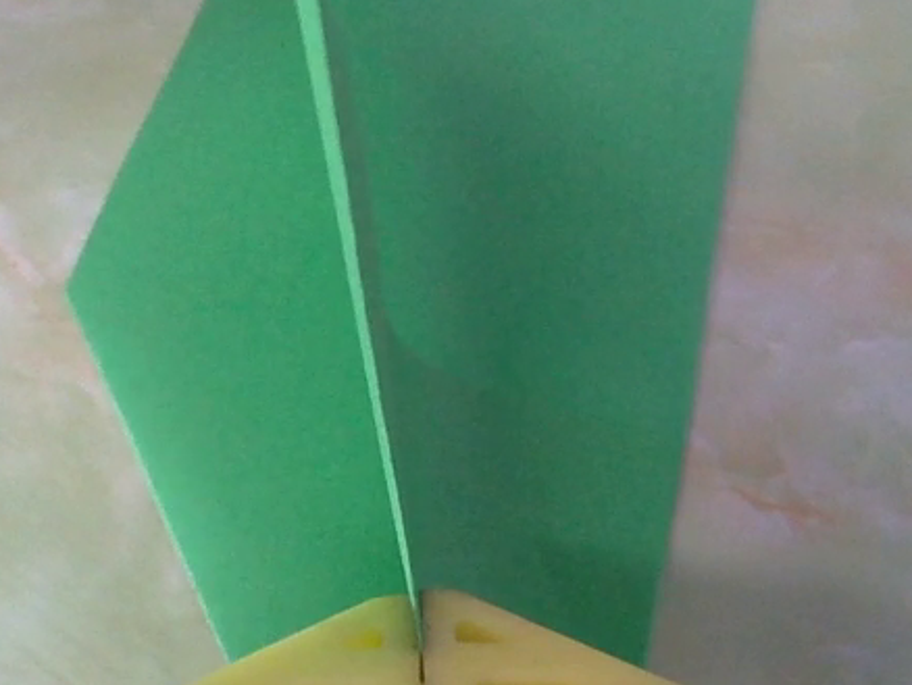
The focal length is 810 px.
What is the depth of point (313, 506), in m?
0.115
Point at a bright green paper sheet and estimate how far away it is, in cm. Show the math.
Location: (394, 271)
Edge pixels: (107, 203), (705, 297)
Span in the image = sqrt((705 - 107)^2 + (297 - 203)^2) = 605 px
Real span: about 9.9 cm
Distance = focal length * real span / span in the image = 810 * 9.9 / 605 = 13.3 cm
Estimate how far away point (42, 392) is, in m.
0.124
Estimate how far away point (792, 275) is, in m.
0.126
